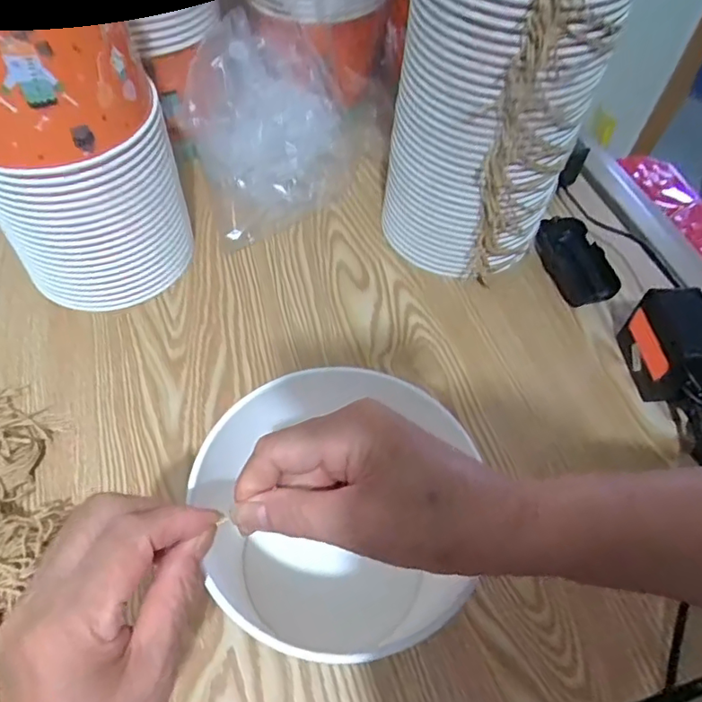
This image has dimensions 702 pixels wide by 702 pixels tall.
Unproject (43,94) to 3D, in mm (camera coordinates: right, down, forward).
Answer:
(-206, -171, 370)

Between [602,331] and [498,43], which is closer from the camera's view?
[498,43]

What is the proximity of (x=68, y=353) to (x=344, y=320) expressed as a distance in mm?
261

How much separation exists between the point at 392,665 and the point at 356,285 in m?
0.353

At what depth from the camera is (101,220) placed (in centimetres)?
47.7

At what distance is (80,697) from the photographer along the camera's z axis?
0.610ft

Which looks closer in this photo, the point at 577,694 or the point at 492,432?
the point at 577,694

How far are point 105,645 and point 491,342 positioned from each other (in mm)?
435

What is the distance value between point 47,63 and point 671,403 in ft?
1.812

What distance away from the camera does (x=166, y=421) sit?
0.467m

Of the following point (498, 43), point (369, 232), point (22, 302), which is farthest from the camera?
point (369, 232)

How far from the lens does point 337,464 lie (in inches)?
9.27

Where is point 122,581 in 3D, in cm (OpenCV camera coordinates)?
(-8.7, 8.8, 20.3)

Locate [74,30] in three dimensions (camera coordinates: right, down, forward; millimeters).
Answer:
(-182, -210, 366)

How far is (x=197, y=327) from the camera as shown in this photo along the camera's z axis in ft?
1.734

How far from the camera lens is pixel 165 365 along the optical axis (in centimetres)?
50.0

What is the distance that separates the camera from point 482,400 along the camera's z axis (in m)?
0.502

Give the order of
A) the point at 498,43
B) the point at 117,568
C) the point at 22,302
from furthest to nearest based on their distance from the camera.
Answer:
the point at 22,302
the point at 498,43
the point at 117,568

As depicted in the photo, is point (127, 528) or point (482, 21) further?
point (482, 21)

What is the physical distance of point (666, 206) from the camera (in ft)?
3.361

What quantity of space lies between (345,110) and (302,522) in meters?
0.560

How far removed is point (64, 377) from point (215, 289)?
0.165 metres

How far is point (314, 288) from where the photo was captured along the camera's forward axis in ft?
1.870
